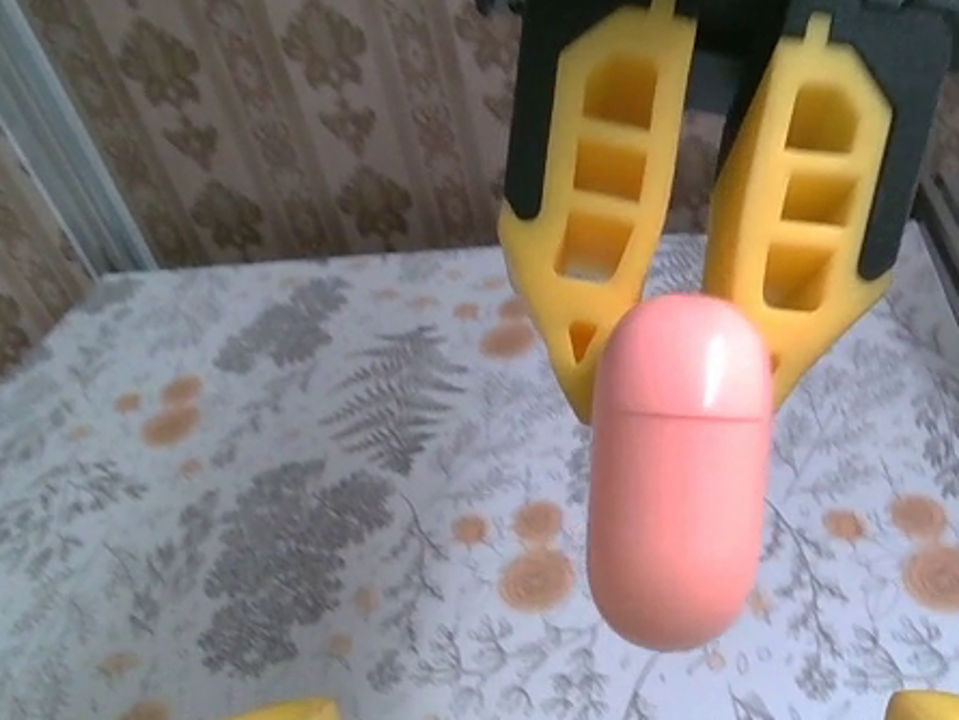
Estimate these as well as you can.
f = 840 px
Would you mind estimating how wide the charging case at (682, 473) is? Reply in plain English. It measures about 2.0 centimeters.
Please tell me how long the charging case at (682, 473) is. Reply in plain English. Best guess, 4.2 centimeters.
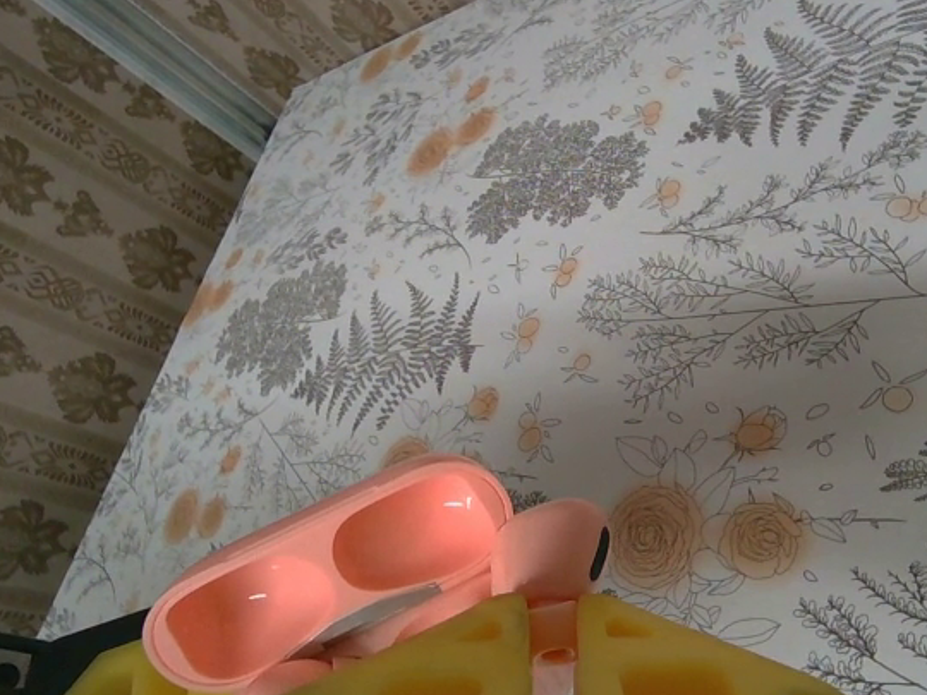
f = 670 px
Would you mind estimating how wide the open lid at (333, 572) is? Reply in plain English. It measures about 2.1 centimeters.
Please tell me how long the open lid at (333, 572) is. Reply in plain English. Best guess, 6.0 centimeters.
